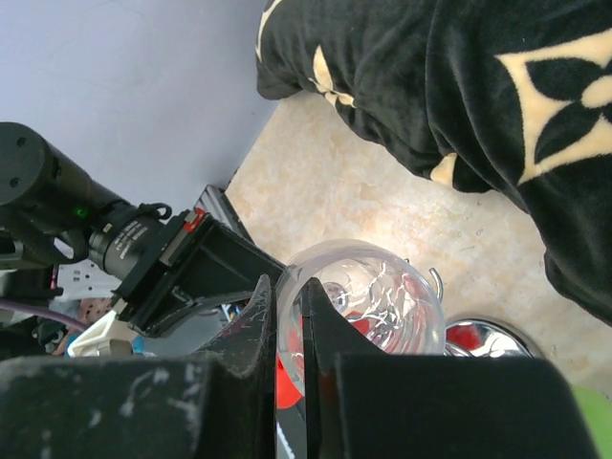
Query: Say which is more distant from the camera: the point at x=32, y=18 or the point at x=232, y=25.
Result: the point at x=232, y=25
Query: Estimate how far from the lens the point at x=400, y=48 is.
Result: 0.374m
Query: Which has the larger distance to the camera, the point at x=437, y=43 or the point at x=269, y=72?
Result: the point at x=269, y=72
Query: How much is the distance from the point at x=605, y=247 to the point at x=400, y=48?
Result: 0.254m
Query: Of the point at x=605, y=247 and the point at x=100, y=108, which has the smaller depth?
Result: the point at x=605, y=247
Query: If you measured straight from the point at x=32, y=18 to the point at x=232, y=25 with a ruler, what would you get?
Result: 0.315m
